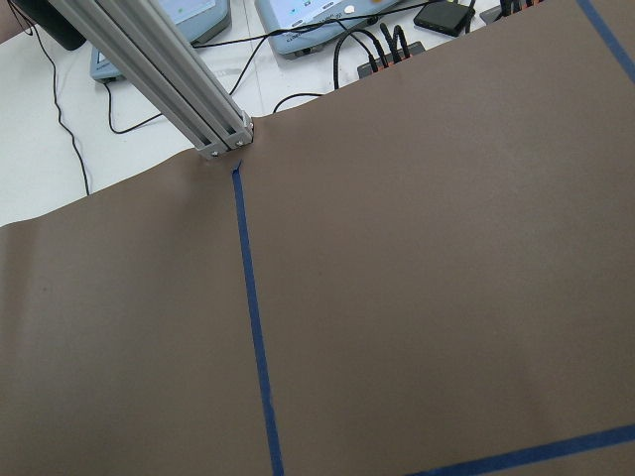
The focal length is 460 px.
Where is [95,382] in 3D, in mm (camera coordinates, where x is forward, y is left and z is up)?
(485, 236, -154)

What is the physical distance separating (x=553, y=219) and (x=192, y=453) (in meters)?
0.377

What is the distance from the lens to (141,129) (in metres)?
0.796

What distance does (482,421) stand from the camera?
0.345 meters

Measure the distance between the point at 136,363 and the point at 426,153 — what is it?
0.366 m

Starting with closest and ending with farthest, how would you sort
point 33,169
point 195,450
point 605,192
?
1. point 605,192
2. point 195,450
3. point 33,169

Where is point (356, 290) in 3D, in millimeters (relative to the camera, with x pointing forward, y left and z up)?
(422, -35, -49)

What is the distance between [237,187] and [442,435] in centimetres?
32.7

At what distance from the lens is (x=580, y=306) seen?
13.86 inches

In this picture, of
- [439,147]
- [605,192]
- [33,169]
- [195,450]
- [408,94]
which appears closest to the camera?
[605,192]

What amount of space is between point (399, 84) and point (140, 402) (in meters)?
0.425

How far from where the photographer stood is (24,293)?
1.897 ft

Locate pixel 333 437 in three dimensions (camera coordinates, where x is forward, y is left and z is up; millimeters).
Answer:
(378, -12, -166)

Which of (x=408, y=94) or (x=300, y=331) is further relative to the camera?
(x=408, y=94)

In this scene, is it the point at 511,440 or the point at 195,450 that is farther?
the point at 195,450

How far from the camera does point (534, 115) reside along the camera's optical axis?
16.87 inches

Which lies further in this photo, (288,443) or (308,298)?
(308,298)

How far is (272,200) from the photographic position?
0.497 metres

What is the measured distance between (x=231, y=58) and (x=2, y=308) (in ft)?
1.676

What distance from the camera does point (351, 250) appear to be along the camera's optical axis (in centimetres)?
44.0

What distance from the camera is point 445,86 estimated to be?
1.561ft

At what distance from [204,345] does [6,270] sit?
13.52 inches

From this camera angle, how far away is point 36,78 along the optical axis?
991 mm
